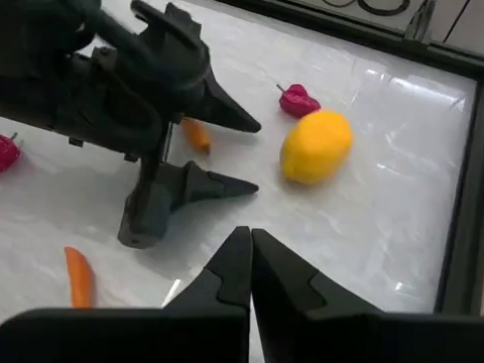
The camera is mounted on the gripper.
**In the real world, how wide is the yellow lemon, in centimetres? Roughly is fine.**
5 cm

**Camera-wise, the yellow lemon or the thin orange carrot located at (197, 135), which is closer?**
the yellow lemon

**Q: distance between the yellow lemon located at (316, 146) and the thin orange carrot located at (197, 135), in centimetres? Roughly is fine.**
11 cm

